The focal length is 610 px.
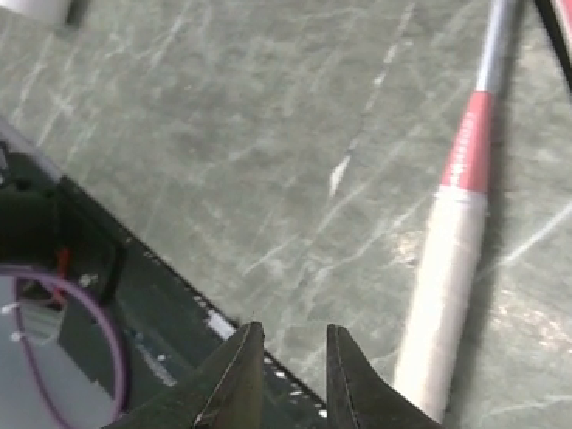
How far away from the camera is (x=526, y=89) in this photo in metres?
0.273

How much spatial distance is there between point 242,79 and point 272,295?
0.139 metres

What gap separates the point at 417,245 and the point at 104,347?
282 mm

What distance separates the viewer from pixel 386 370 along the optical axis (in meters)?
0.310

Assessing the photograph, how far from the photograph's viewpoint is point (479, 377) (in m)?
0.276

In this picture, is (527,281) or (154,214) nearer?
(527,281)

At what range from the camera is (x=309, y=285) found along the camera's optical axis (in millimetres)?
348

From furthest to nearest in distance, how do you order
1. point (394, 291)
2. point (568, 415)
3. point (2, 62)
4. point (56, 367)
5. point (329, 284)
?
1. point (2, 62)
2. point (56, 367)
3. point (329, 284)
4. point (394, 291)
5. point (568, 415)

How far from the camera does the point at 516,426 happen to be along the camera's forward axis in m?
0.263

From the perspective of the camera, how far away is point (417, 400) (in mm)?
270

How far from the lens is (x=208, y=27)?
421 millimetres

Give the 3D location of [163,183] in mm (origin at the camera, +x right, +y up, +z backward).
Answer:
(-87, 21, -445)

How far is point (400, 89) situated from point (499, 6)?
0.208 feet

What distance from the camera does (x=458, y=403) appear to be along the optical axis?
282 millimetres

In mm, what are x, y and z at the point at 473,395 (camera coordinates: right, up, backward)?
(89, -86, -278)

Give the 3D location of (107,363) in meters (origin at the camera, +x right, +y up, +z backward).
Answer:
(-0.137, -0.115, -0.468)

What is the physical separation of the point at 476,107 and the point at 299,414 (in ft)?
0.638

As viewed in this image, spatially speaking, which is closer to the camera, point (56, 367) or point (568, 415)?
point (568, 415)

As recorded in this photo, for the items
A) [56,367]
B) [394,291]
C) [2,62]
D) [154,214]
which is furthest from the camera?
[2,62]

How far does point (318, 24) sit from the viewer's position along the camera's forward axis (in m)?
0.357

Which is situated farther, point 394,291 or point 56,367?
point 56,367

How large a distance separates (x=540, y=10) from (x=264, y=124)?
7.09 inches

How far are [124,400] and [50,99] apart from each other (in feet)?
0.916
